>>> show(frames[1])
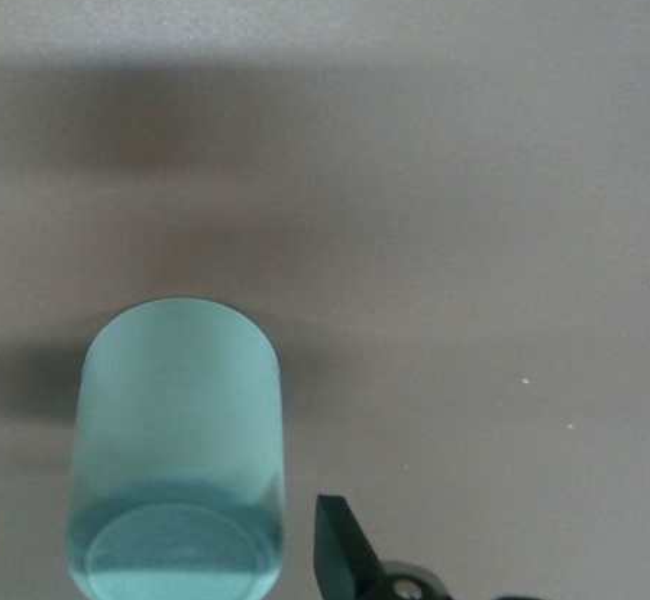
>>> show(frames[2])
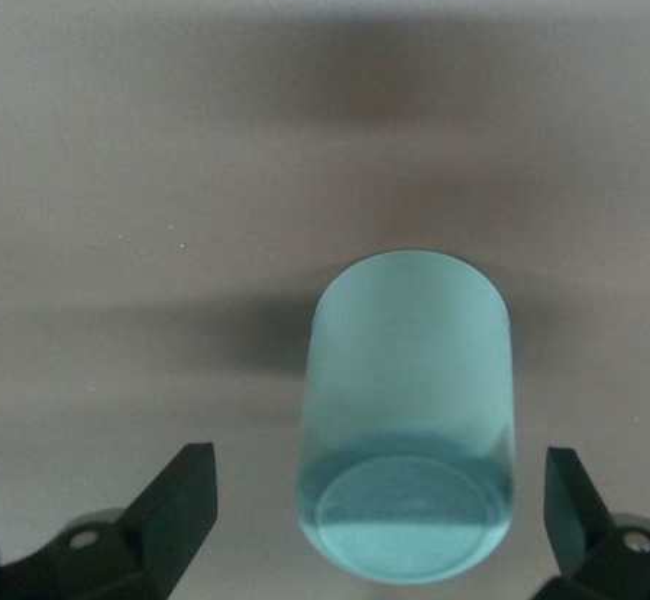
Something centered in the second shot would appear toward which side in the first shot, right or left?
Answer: left
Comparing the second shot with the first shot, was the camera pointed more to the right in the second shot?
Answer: no
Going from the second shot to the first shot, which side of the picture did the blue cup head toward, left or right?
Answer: left
